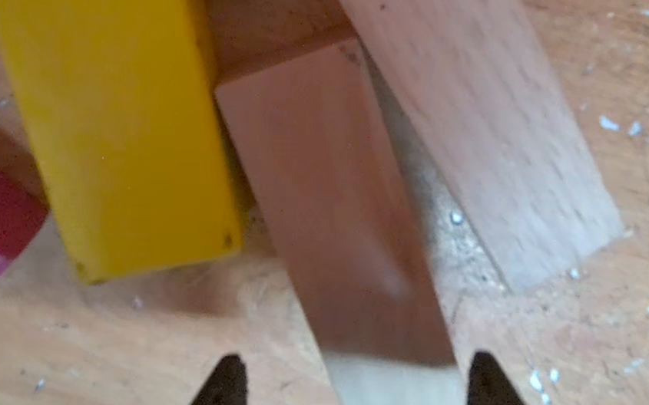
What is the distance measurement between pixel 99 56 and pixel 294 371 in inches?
3.01

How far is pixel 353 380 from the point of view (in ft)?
0.352

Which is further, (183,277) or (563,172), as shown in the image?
(183,277)

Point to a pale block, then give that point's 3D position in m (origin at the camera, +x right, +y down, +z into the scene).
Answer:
(329, 202), at (0.001, -0.001, 0.092)

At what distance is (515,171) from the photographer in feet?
0.292

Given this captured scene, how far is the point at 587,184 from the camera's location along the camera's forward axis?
9.0 cm

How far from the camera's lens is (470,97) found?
83mm

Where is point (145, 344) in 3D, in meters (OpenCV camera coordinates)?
(-0.037, 0.026, 0.118)

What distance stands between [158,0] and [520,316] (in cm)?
9.7

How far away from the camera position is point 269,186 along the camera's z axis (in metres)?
0.091

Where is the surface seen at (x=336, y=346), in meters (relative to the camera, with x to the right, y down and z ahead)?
(0.003, 0.024, 0.104)

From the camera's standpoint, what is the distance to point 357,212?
0.305 ft

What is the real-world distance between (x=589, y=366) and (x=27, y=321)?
12.3 cm

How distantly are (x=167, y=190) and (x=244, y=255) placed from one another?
27 mm

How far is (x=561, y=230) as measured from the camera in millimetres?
94

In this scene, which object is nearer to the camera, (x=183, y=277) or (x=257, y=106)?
(x=257, y=106)

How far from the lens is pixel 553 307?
0.393 ft

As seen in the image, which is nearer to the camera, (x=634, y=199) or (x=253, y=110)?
(x=253, y=110)
